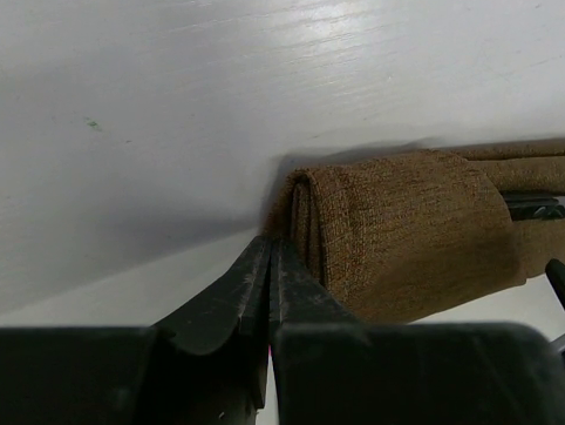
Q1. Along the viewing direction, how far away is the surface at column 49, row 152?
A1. around 111mm

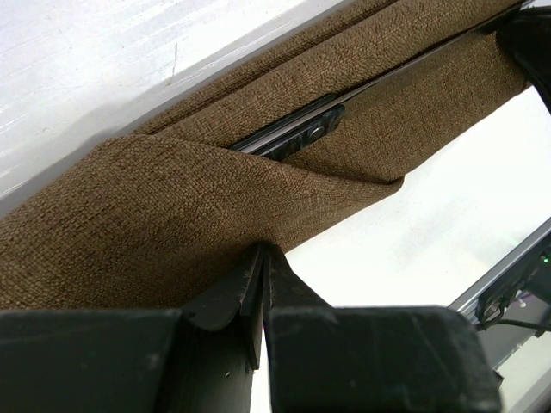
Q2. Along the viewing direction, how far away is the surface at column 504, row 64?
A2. around 159mm

